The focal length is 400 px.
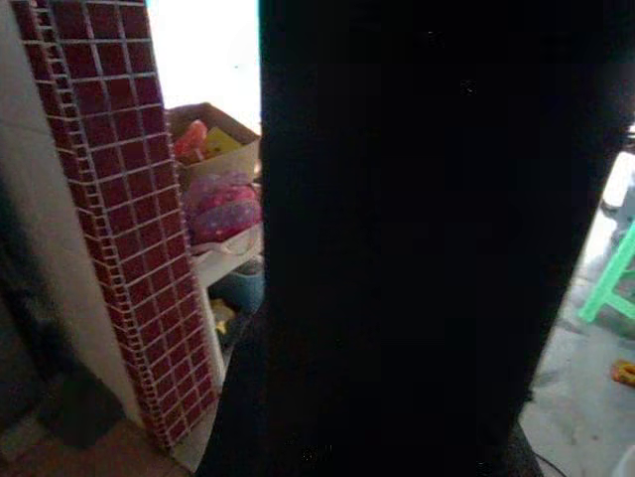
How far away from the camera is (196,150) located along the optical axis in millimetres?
1195

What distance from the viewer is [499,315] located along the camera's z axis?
0.051 metres

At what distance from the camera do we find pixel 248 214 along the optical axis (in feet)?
3.368

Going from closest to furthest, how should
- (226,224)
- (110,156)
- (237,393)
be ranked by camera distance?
(237,393) < (110,156) < (226,224)

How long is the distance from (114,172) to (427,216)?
0.700 m

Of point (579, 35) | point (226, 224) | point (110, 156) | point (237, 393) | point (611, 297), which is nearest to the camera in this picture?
point (579, 35)

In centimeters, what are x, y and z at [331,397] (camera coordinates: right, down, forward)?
(0.2, 2.4, 5.8)

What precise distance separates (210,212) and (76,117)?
0.405 m

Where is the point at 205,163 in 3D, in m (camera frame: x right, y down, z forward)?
(-0.289, -0.181, 1.038)

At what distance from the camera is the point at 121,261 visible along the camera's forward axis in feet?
2.300

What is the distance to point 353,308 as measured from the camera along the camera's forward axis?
54 millimetres

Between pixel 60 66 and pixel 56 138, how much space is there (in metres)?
0.113

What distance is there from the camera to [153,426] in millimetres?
886

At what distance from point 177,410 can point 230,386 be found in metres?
0.977

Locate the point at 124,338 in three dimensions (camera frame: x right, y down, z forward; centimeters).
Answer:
(-37.3, 20.2, 77.5)

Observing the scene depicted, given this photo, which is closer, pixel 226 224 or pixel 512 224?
pixel 512 224

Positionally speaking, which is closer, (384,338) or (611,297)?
(384,338)

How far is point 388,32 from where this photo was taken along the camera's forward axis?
0.140 feet

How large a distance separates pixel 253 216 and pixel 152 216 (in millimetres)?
336

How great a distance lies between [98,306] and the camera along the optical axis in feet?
2.655

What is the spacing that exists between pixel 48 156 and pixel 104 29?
0.747 ft

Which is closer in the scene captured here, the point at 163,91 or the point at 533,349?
the point at 533,349

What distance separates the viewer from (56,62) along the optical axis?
54.2cm
